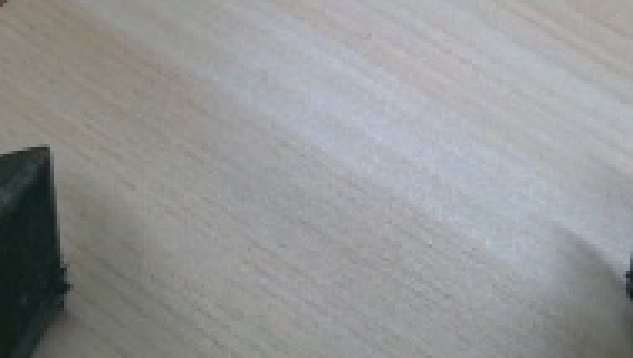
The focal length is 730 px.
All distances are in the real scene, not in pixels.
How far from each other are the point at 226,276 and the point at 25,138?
3.9 centimetres

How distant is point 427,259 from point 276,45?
0.044 m

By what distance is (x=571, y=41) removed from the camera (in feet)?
0.407

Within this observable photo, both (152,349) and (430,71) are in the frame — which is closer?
(152,349)

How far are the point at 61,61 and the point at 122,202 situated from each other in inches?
1.12

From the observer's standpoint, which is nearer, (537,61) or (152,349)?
(152,349)

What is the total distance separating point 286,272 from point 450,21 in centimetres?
5.3

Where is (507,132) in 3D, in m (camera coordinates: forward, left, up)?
(0.116, -0.030, 0.008)

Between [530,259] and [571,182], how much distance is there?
0.048ft

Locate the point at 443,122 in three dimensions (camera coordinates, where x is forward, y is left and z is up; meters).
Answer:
(0.116, -0.020, 0.009)

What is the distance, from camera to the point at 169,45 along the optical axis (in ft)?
0.396

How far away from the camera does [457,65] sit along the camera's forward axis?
0.398 ft

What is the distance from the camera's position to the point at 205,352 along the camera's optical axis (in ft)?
0.325

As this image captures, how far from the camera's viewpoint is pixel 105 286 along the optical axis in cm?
10.2

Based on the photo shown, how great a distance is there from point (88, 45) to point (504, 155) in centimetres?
7.0

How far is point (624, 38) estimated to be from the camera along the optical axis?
0.409 ft

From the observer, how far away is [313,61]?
12.0cm

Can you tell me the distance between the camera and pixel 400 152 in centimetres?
11.4

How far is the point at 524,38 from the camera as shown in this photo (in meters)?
0.124

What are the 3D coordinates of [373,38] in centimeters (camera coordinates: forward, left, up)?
(12.3, -0.9, 2.4)
